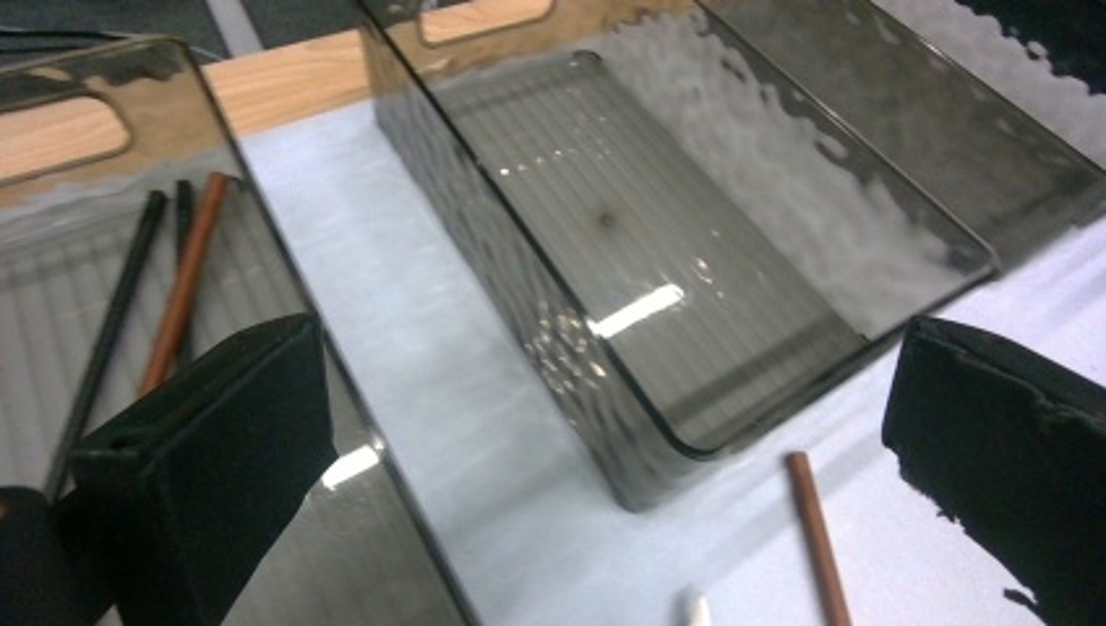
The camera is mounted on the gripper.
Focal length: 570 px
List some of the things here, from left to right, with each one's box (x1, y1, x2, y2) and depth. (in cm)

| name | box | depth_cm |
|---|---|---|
| transparent gray plastic bin | [0, 39, 472, 626] | 24.0 |
| brown stick | [138, 172, 230, 396] | 22.7 |
| black stick | [175, 180, 196, 368] | 26.7 |
| transparent gray plastic bin | [360, 0, 1103, 511] | 29.6 |
| transparent gray plastic bin | [712, 0, 1106, 266] | 26.9 |
| brown stick | [785, 451, 850, 626] | 22.7 |

